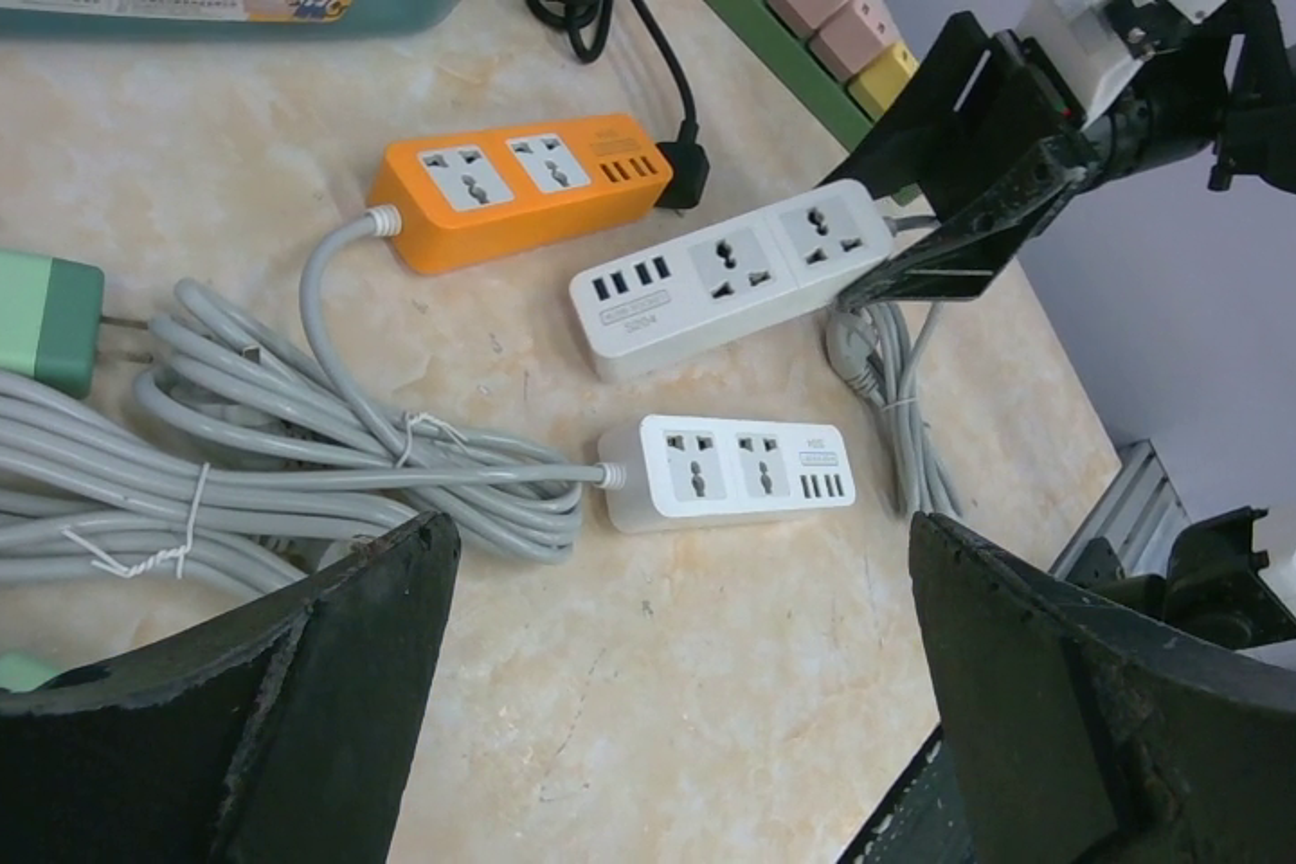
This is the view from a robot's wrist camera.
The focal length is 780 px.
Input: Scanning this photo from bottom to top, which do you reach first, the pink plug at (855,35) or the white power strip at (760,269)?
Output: the white power strip
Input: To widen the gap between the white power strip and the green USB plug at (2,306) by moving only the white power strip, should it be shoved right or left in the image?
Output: right
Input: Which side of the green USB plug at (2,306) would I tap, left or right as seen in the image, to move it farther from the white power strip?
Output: right
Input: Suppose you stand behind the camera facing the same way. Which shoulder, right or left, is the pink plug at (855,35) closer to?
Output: right
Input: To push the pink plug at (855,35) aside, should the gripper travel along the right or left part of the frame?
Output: right
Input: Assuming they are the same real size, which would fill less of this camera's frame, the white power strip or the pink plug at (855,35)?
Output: the pink plug
